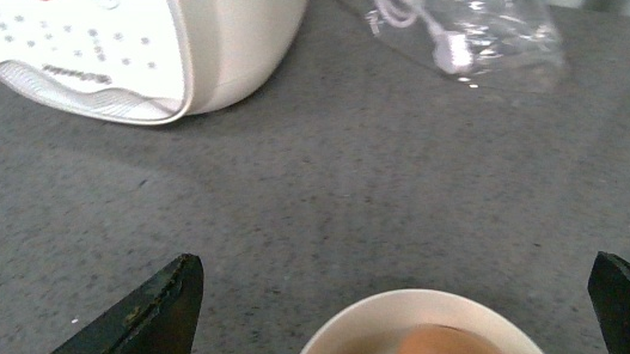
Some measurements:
In gripper coordinates, how is the white bowl at <324, 346> offset from the fingertips?
a: left 0.7 inches, then down 3.8 inches, then forward 2.2 inches b: left 0.7 inches, then up 3.8 inches, then forward 2.2 inches
=> a
